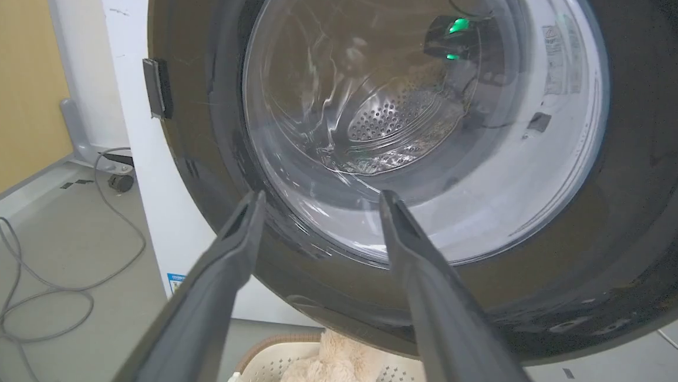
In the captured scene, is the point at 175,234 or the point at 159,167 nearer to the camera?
the point at 159,167

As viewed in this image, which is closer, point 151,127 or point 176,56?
point 176,56

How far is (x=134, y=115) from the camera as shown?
1.065 feet

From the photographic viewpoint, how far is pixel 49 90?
719 millimetres

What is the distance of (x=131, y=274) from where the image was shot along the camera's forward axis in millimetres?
625

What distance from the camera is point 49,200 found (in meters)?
0.781

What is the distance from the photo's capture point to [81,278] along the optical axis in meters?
0.597

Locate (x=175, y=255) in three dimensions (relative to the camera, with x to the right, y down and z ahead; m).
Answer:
(-0.267, 0.105, 0.454)

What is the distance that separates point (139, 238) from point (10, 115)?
0.449 m

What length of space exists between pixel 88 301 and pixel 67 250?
0.637 ft

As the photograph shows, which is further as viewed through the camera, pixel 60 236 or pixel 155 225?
pixel 60 236

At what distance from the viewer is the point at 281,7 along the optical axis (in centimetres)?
28.2

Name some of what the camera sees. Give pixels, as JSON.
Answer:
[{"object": "steel drum", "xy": [388, 120]}, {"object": "outer ring", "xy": [647, 184]}]

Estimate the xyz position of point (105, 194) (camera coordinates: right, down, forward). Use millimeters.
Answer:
(-719, 13, 833)

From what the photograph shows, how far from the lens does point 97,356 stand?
1.568ft

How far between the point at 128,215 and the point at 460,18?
2.958 feet

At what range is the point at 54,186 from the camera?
822 mm

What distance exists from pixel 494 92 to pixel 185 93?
1.146 feet
